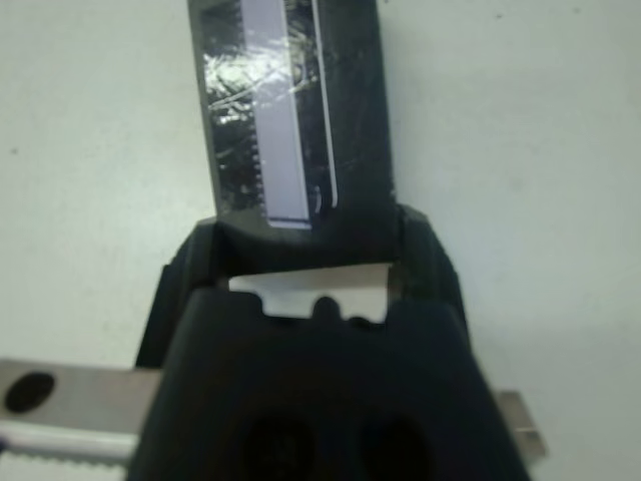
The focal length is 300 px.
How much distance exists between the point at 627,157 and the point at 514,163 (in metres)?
0.043

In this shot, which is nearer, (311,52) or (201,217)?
(311,52)

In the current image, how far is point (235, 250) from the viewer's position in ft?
0.308

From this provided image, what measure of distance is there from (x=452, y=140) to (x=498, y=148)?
0.058ft

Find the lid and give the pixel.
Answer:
(289,109)

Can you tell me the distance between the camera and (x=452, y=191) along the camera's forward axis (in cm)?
11.7

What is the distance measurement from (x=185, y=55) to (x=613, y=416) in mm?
229

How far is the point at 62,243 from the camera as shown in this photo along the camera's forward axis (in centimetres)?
13.7

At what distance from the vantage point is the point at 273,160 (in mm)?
92

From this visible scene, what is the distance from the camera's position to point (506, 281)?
0.110 meters

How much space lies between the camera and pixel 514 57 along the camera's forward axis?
121mm

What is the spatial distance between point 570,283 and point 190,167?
0.520 ft

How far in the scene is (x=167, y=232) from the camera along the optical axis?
13.0 centimetres

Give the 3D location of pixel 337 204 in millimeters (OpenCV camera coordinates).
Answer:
(10, -11, 90)

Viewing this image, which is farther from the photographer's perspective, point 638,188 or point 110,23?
point 110,23

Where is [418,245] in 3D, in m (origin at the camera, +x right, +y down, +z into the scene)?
(0.032, 0.001, 0.083)

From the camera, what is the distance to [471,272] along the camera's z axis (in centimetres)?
11.2
